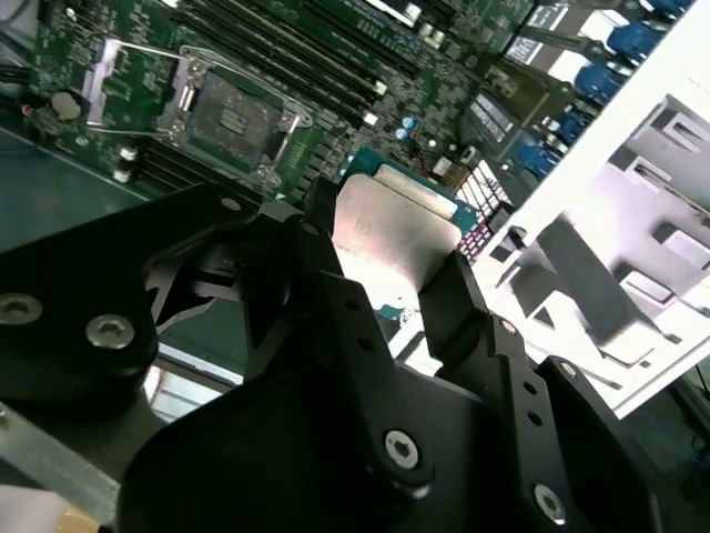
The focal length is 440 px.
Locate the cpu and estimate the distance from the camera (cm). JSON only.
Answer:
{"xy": [391, 217], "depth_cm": 14.4}

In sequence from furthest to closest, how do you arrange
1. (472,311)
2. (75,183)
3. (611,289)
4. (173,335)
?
(75,183) → (611,289) → (173,335) → (472,311)

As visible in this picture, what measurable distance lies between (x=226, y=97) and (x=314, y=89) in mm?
64

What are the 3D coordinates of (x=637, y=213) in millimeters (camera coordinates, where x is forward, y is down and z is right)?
(372, -42, 242)

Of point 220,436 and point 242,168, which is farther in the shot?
point 242,168

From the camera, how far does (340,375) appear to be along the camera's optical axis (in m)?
0.072

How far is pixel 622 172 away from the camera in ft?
1.157

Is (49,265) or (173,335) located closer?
(49,265)

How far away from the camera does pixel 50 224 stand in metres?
0.281

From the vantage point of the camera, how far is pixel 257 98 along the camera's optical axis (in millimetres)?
318

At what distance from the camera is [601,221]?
37.7cm

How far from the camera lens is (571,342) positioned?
1.498ft

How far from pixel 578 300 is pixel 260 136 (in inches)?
10.44

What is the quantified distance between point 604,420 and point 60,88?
0.390 metres

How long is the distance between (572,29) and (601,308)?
7.37 inches

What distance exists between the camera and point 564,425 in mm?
102

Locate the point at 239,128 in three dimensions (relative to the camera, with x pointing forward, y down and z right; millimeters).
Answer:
(331, -102, -87)

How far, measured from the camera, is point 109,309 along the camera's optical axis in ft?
0.224
